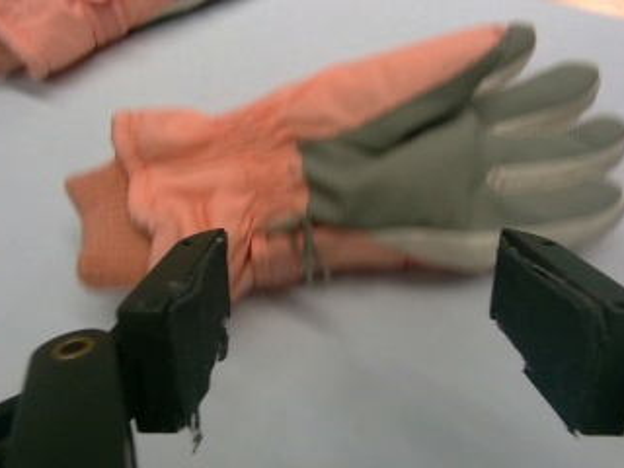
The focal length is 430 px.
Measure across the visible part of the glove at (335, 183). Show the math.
Actual size ≈ 22.5 cm
Opposite edges: (82, 244), (613, 117)
Size in pixels = √((613 - 82)² + (244 - 117)²) = 546 px
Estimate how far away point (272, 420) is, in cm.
15.4
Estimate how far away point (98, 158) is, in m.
0.221
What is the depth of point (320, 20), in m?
0.284
